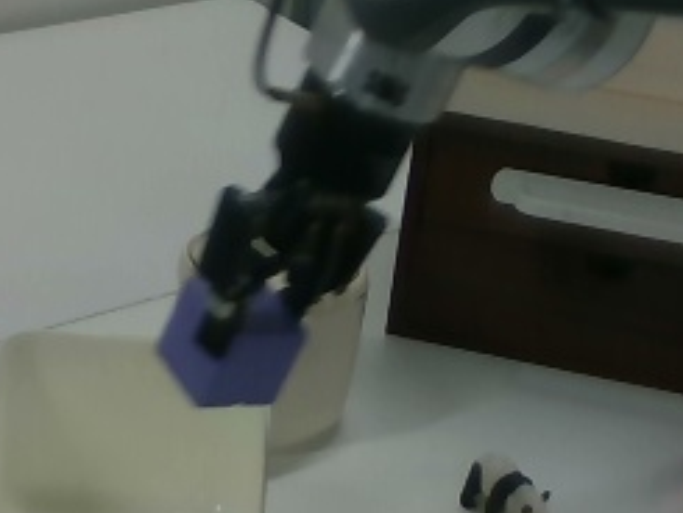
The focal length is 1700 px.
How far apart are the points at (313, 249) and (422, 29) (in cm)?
23.1
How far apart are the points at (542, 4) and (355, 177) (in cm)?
22.4
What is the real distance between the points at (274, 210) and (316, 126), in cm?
5.3
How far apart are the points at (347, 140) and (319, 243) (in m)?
0.083
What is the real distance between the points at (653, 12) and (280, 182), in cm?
29.7
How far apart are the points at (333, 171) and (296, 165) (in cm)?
2.2
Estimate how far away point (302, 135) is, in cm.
96.0
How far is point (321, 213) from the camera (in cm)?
99.5
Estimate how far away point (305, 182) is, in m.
0.967
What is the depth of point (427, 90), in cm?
93.7
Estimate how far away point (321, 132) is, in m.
0.952
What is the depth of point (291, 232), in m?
0.985
